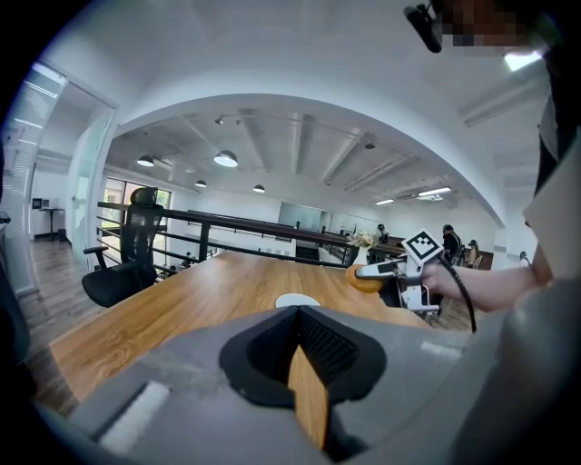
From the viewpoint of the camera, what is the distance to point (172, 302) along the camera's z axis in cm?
29.8

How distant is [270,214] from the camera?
6.368 metres

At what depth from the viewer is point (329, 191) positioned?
20.618 ft

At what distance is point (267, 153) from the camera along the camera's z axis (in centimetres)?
464.9

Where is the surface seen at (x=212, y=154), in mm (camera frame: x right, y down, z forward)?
(-3279, -3302, 4687)

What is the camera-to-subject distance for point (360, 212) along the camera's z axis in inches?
249.58

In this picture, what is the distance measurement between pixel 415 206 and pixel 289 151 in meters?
5.417

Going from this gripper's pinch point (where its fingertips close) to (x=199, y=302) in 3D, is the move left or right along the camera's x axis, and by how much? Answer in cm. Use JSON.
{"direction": "left", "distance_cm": 28.9}

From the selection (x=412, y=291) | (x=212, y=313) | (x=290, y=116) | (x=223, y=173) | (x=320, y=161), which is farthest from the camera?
(x=223, y=173)

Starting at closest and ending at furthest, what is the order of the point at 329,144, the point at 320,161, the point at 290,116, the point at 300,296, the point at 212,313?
the point at 212,313
the point at 300,296
the point at 290,116
the point at 329,144
the point at 320,161

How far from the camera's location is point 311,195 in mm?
6295

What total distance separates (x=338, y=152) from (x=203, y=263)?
4720 mm

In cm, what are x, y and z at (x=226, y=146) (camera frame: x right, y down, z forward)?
(-241.1, -322.2, 419.1)

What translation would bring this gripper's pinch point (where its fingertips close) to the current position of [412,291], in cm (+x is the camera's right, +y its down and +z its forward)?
(22.4, 5.7, 9.5)

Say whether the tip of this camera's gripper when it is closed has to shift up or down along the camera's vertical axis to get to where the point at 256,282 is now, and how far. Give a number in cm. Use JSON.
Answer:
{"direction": "down", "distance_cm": 15.2}

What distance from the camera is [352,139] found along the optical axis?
2.843m

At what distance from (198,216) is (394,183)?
6086 mm

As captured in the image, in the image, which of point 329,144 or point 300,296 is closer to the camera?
point 300,296

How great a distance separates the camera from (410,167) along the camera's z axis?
123.34 inches

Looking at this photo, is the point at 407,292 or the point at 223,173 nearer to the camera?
the point at 407,292

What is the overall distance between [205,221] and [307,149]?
4.313 meters

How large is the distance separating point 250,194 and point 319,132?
13.791ft

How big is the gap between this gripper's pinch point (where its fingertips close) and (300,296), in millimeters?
426

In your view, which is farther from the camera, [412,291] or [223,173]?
[223,173]

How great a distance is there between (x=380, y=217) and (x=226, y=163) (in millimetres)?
7073

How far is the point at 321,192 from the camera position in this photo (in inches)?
247.48

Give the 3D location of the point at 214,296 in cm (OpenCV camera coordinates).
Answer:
(-25.7, 20.2, 39.4)
